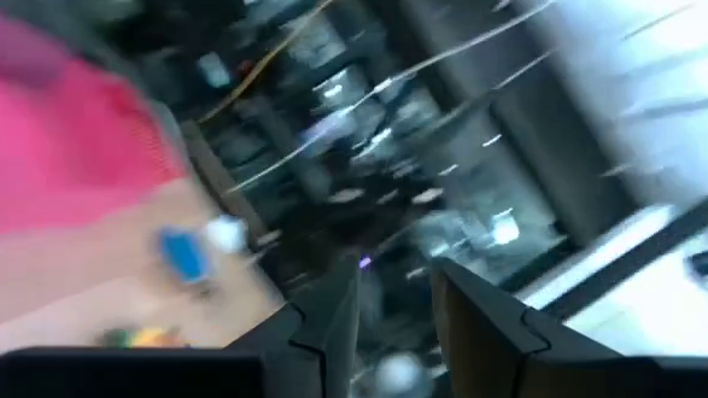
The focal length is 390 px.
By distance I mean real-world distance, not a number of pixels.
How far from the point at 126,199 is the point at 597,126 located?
3.565 metres

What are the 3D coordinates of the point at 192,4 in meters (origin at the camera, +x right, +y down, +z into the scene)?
(-1.024, -1.233, 2.478)

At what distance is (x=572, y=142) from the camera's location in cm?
315.8

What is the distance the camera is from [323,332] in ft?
0.207

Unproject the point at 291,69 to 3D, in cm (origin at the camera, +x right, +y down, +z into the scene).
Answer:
(-41.7, -86.1, 260.7)

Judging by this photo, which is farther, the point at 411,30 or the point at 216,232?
the point at 411,30

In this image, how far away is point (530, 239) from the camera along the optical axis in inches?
133.86

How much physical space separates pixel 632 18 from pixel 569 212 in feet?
4.800

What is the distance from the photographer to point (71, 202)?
1.090 ft

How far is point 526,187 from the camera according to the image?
11.141ft

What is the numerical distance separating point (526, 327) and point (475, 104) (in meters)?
3.334

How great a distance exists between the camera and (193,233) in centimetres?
59.3

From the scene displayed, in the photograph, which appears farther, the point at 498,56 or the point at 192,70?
the point at 498,56

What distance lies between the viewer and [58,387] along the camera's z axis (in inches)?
1.41

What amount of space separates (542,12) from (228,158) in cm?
257.8

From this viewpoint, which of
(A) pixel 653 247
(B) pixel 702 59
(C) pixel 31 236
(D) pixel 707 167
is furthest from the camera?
(D) pixel 707 167

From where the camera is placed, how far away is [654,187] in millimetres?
3034

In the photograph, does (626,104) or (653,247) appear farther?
(626,104)

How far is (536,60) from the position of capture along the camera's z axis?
3077 mm

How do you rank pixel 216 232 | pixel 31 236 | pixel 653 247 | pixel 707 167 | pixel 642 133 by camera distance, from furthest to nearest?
pixel 642 133, pixel 707 167, pixel 653 247, pixel 216 232, pixel 31 236

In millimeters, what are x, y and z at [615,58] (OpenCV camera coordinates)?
(1845, -991, 2718)

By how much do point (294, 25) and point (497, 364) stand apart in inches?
111.37

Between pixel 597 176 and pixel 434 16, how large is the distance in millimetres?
1853
